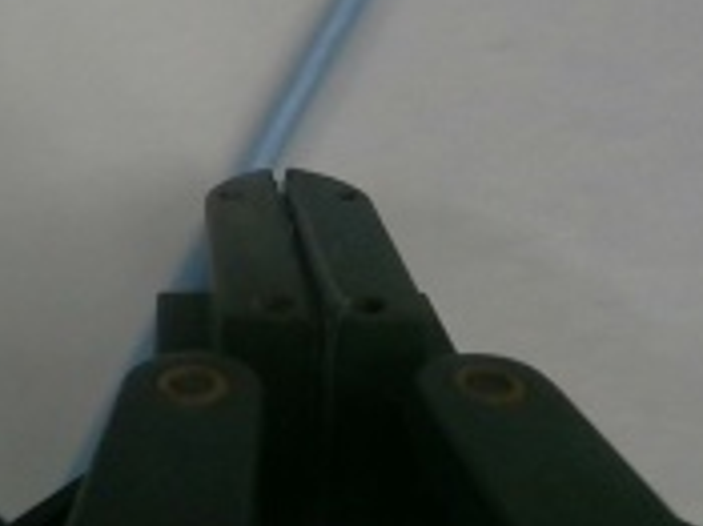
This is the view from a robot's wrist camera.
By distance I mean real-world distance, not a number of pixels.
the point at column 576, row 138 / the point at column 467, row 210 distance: 1.8cm
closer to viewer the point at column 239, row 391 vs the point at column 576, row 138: the point at column 239, row 391
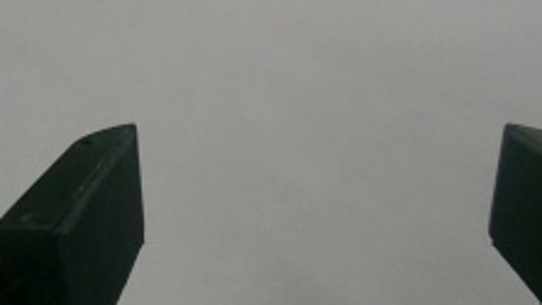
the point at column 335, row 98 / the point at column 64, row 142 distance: 11.1cm
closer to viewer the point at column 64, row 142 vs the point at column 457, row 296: the point at column 457, row 296
